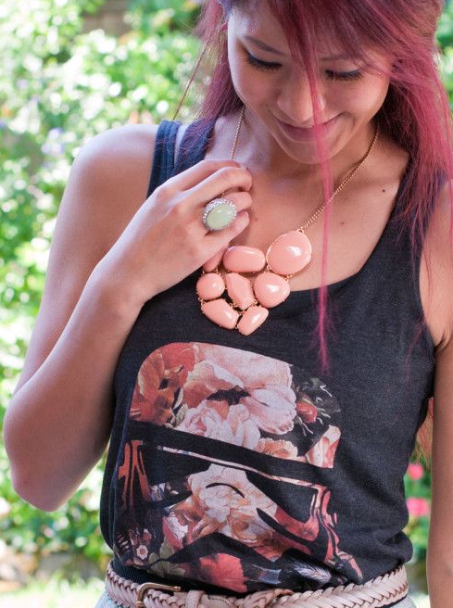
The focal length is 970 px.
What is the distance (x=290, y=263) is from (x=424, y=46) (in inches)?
11.6

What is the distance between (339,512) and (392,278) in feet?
0.94

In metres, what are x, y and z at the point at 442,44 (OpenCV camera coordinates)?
(0.94, -1.12, 4.22)

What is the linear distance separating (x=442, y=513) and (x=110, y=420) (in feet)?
1.44

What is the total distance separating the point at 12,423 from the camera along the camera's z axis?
47.8 inches

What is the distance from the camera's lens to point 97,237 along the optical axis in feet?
4.15

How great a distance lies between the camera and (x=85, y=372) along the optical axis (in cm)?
116

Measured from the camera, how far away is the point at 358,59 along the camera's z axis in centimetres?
106

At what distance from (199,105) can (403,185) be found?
352mm

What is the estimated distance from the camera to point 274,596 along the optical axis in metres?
1.11

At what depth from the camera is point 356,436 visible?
112cm

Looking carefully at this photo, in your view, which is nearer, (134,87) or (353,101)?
(353,101)

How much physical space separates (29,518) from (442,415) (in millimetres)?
3707

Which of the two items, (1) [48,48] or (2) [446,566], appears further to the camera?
(1) [48,48]

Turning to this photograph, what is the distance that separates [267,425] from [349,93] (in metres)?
0.39

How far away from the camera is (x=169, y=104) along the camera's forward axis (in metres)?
4.20

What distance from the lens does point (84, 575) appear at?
15.2 ft

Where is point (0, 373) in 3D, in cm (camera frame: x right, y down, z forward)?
(-104, 32, 447)

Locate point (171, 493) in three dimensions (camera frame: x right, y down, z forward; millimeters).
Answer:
(-64, 222, 1125)

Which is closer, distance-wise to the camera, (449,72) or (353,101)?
(353,101)

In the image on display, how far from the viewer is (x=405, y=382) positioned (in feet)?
3.78
